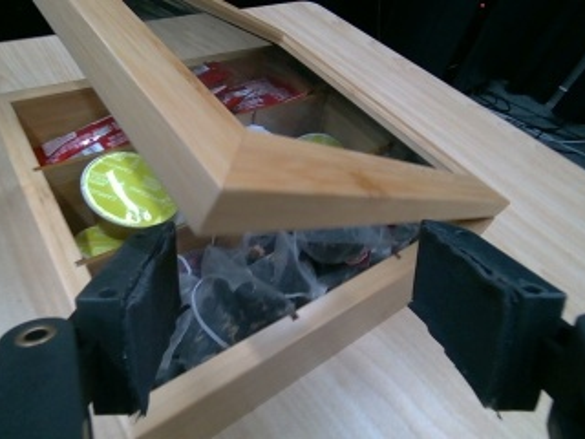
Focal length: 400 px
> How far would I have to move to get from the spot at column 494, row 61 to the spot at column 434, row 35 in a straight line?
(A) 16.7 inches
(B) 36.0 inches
A
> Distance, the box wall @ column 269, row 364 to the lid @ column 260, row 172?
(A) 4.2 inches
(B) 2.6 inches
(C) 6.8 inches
A
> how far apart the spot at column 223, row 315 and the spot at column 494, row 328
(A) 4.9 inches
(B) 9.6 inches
A
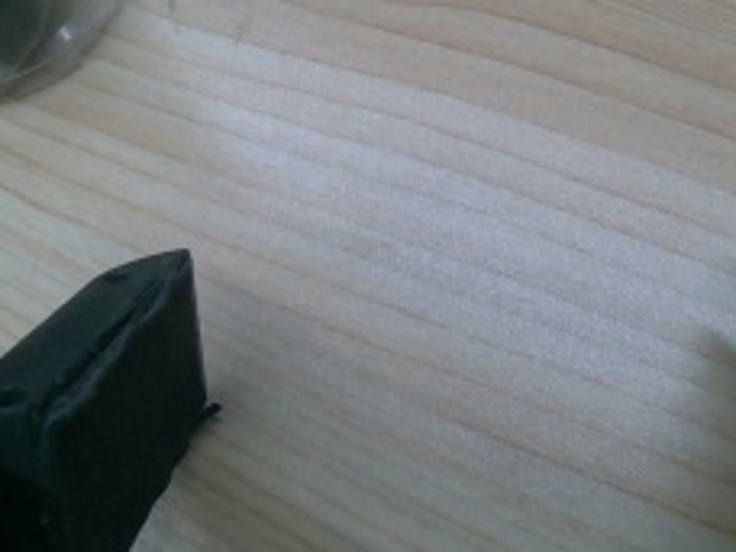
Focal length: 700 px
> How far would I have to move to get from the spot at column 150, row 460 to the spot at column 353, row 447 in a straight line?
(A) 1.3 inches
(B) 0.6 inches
A
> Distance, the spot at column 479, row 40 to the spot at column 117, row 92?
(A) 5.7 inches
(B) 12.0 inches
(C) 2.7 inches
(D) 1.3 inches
C
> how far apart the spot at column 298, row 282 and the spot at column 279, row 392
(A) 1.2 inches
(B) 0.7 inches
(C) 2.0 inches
B
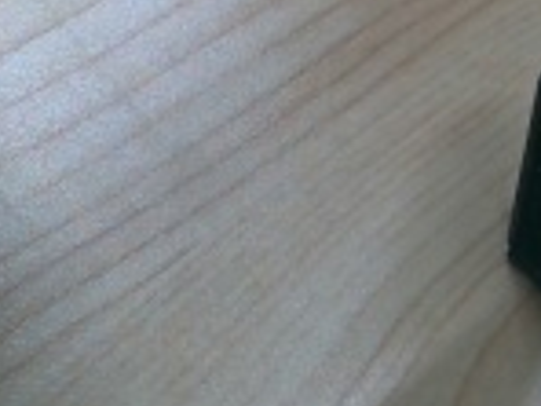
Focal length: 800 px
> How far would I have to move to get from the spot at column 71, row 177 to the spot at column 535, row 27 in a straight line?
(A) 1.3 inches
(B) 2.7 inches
B
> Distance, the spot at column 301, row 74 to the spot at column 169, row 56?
0.7 inches
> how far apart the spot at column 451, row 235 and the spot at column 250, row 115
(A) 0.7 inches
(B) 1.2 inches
B
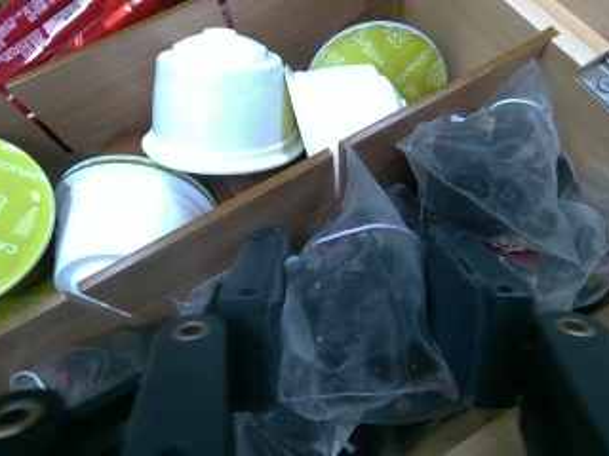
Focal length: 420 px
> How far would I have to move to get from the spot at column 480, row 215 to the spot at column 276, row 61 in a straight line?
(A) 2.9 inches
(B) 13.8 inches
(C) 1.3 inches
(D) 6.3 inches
A
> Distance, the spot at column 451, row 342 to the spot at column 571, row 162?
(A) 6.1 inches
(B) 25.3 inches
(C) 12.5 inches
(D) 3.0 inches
D
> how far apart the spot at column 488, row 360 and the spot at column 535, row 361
0.3 inches
